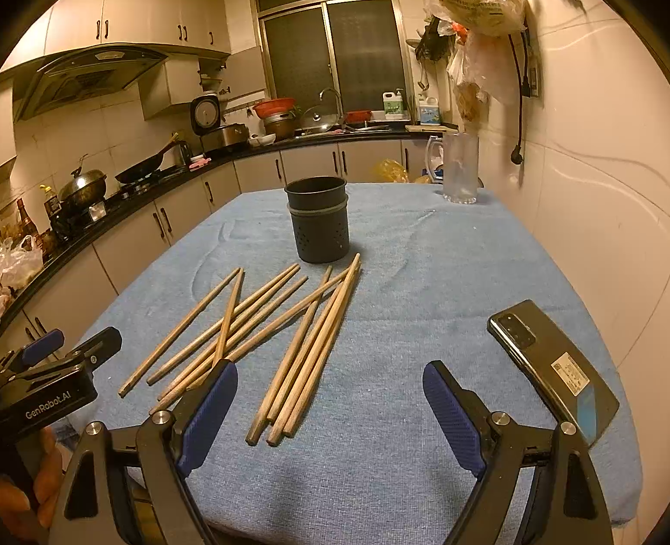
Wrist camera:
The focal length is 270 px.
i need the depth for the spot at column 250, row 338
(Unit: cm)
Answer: 25.5 cm
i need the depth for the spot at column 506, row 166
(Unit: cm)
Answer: 70.4 cm
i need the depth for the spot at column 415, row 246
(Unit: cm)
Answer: 37.2 cm
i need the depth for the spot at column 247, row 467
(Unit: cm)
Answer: 14.3 cm
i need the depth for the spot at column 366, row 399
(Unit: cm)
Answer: 18.7 cm
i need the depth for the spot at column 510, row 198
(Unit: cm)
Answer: 71.1 cm
